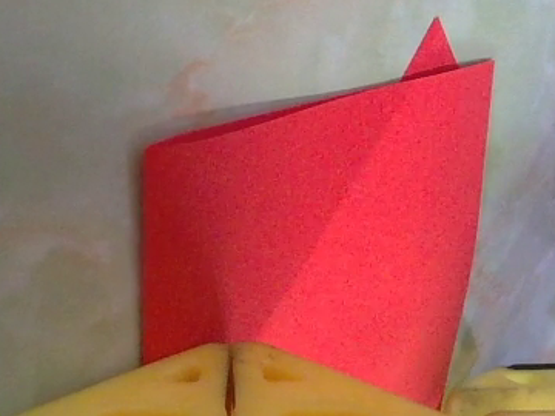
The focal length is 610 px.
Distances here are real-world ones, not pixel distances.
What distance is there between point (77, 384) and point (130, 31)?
0.044m

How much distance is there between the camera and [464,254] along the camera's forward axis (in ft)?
0.518

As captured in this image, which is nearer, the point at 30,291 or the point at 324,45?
the point at 30,291

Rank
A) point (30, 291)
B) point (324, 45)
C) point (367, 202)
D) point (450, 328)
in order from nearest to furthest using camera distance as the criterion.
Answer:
point (30, 291), point (324, 45), point (367, 202), point (450, 328)

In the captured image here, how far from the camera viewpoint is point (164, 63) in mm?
70

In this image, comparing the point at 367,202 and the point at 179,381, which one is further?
the point at 367,202

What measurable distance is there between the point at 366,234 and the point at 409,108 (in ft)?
0.083

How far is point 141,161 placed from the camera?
7.2 cm

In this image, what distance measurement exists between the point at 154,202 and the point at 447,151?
79 millimetres

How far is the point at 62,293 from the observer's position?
0.070 metres

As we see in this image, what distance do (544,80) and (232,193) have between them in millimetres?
119

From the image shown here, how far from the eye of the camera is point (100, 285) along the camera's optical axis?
7.4 centimetres

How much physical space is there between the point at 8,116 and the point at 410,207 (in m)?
0.089

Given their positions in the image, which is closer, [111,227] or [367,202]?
[111,227]

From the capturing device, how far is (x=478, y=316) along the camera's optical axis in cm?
18.3

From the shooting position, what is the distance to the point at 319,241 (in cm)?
10.6

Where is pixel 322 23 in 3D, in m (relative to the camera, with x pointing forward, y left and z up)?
(0.090, -0.007, 0.028)

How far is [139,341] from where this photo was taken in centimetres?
8.2

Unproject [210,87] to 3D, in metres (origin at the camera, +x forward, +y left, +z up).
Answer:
(0.077, 0.009, 0.016)

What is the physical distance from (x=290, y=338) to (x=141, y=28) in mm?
62

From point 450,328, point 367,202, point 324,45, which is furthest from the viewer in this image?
point 450,328

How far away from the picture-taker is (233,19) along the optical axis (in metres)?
0.076

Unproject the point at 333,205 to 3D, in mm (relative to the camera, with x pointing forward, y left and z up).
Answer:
(106, -9, 1)
